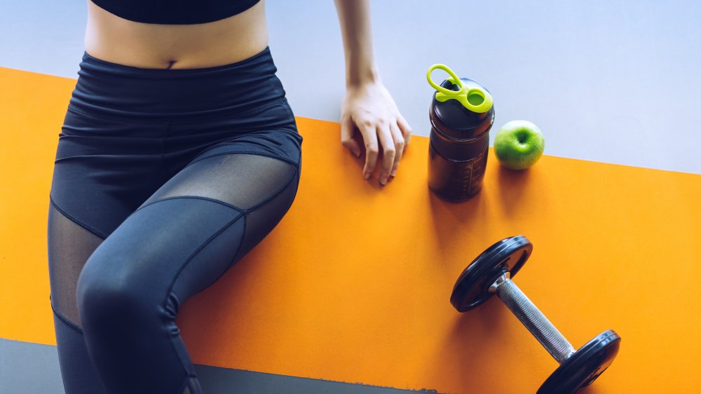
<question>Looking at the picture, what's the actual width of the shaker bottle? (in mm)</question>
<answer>about 83 mm</answer>
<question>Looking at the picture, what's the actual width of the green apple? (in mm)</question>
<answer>about 79 mm</answer>
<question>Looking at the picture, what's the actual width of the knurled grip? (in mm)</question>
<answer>about 29 mm</answer>
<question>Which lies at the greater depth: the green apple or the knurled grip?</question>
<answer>the green apple</answer>
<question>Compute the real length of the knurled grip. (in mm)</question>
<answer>about 148 mm</answer>
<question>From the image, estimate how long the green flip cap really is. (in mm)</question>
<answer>about 102 mm</answer>
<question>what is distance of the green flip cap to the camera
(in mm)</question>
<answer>about 1076 mm</answer>
